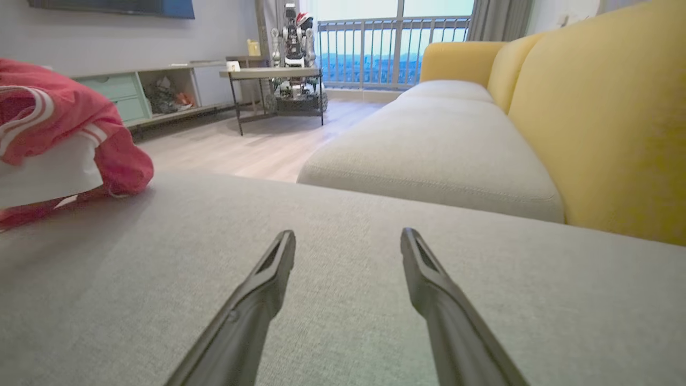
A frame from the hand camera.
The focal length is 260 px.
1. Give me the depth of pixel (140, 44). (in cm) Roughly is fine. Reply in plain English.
The z-distance from the camera to pixel (140, 44) is 212 centimeters.
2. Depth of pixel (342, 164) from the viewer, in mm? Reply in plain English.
From the lens, pixel (342, 164) is about 614 millimeters away.
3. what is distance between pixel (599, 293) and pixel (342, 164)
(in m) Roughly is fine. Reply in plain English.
The distance from pixel (599, 293) to pixel (342, 164) is 0.48 meters.
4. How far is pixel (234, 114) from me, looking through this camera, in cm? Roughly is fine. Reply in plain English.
The camera sees pixel (234, 114) at a depth of 284 centimeters.
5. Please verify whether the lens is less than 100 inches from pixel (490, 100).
yes
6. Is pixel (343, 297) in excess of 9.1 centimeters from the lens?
yes
